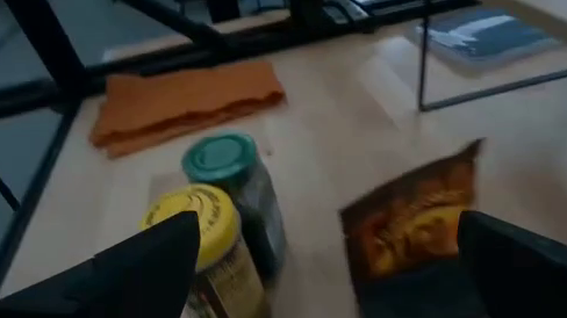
Prompt: If the green-lidded jar seen at (222, 164) were moved to the opposite side of the gripper, would it then be to the left of the gripper from the camera's view?
Response: No.

Prompt: Turning the photo 90 degrees so its right edge becomes the bottom, would the yellow-lidded jar seen at (227, 301) be below or above the gripper?
Response: Above.

